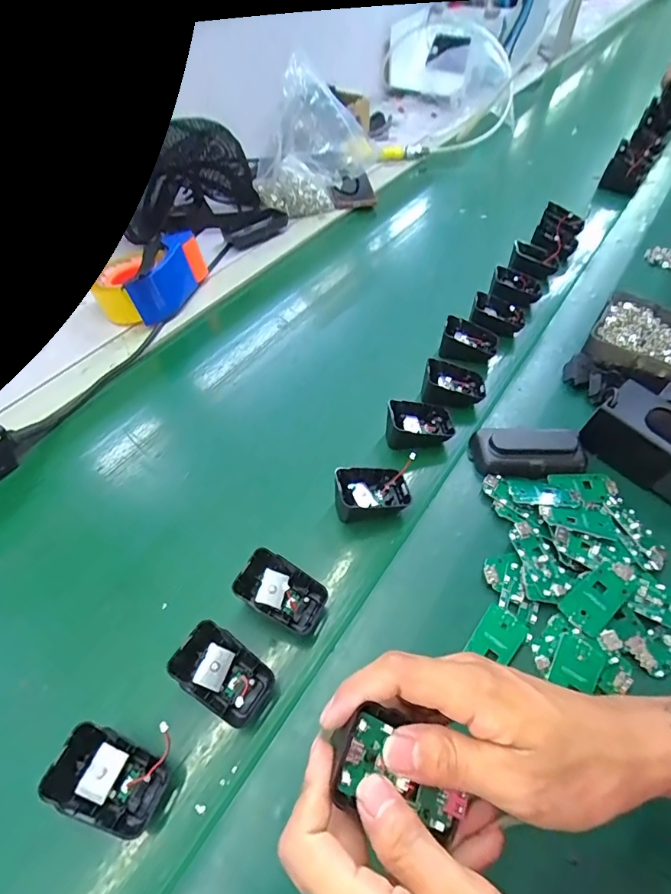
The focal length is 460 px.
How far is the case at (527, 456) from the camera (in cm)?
45.2
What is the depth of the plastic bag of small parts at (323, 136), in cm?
75.5
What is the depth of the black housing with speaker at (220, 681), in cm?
33.5
